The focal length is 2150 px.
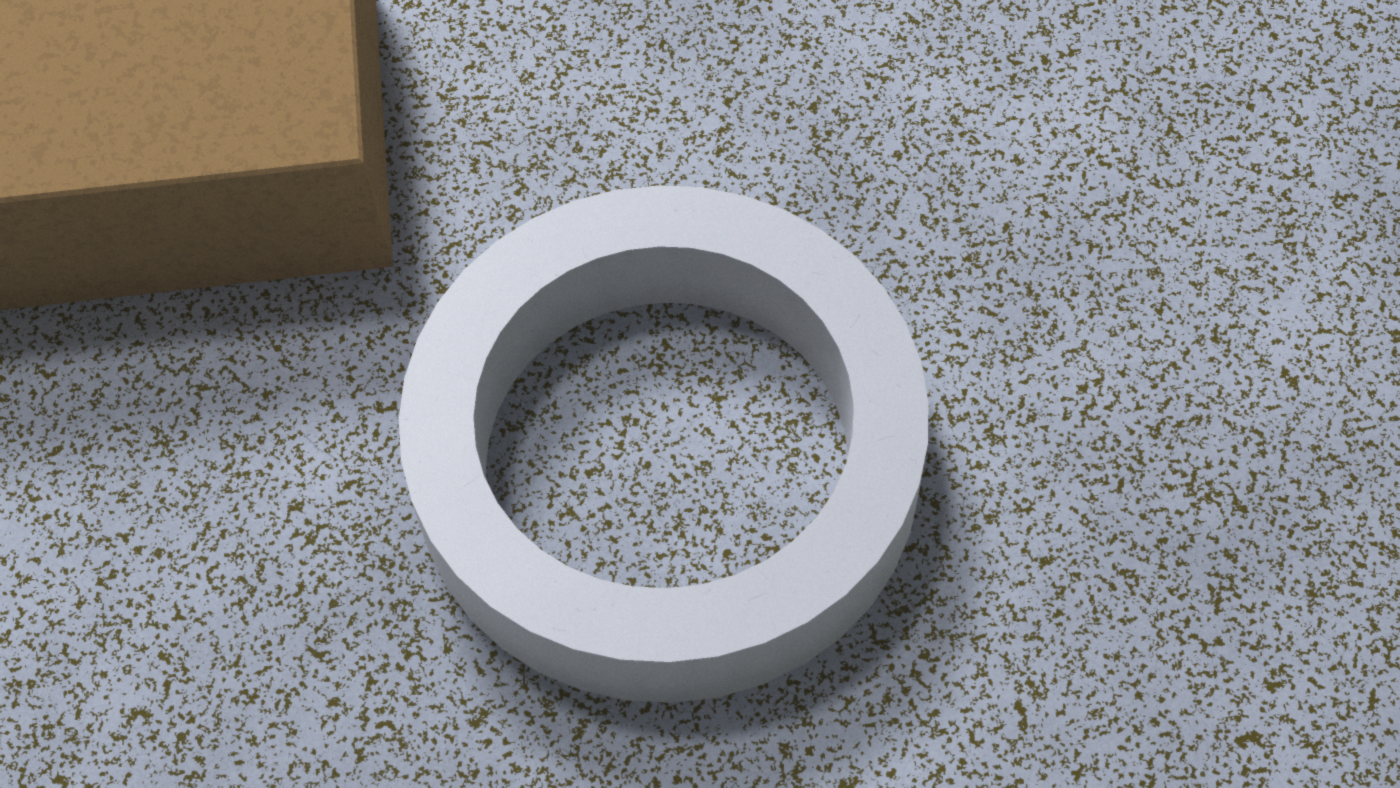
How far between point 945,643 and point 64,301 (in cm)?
20.4

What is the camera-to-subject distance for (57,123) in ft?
1.443

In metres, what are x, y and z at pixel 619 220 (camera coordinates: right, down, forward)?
(-0.017, -0.036, 0.450)

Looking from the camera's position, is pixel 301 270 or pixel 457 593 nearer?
pixel 457 593

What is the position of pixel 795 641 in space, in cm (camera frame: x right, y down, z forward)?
(1.8, 4.8, 41.5)

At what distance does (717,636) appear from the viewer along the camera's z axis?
408 mm

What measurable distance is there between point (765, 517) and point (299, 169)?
11.9cm

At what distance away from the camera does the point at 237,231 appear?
1.484 feet

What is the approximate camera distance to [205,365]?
0.463 metres

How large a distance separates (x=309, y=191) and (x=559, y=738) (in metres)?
0.123

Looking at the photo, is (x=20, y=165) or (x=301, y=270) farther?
(x=301, y=270)

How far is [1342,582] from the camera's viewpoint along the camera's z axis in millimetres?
437

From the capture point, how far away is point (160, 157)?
43.6cm

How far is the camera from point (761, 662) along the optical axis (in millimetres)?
417

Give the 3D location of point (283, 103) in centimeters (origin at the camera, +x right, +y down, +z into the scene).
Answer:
(-8.5, -6.0, 44.1)

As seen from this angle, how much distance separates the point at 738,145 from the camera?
0.486 m

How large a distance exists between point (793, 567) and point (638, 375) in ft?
0.220

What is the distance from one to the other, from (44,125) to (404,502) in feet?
0.349

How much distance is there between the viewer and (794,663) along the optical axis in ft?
1.401

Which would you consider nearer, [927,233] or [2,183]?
[2,183]

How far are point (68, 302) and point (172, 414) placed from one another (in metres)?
0.037
